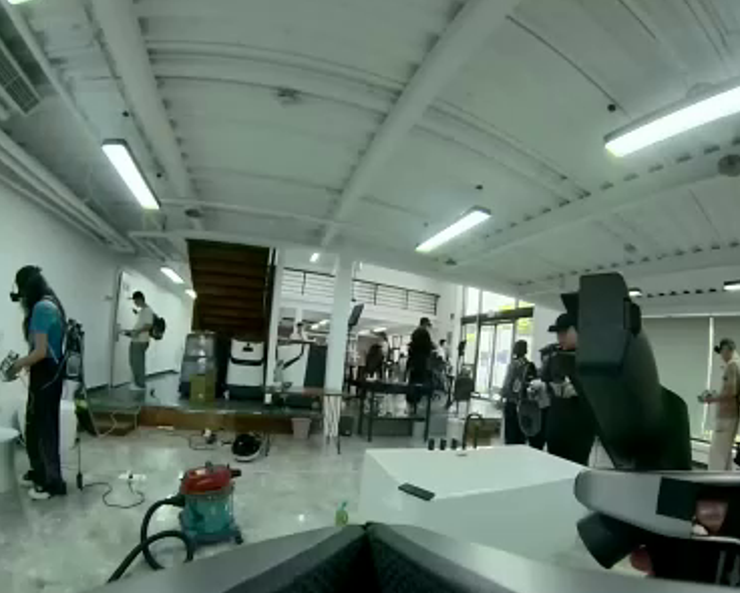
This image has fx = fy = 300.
* **estimated depth of point x=457, y=282 (meters):** 4.77
* **proximity winner point x=194, y=360 vs point x=465, y=187:** point x=465, y=187
* **spatial distance point x=298, y=238 to point x=465, y=187 (meters):** 2.34
* **range point x=491, y=328 to point x=457, y=282 (meters):** 1.44
* **point x=491, y=328 vs point x=113, y=296 depth delta (meters):** 1.76
